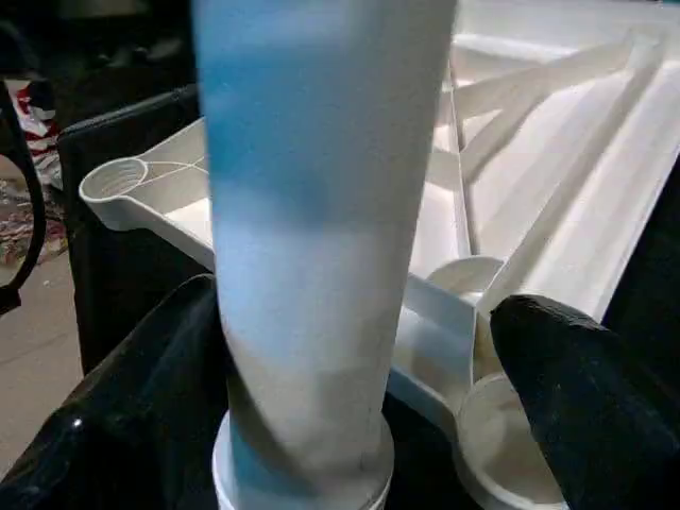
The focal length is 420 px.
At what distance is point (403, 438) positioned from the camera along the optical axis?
21.8 centimetres

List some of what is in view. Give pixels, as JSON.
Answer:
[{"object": "round corner socket", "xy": [499, 445]}]

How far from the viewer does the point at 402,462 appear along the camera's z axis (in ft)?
0.690
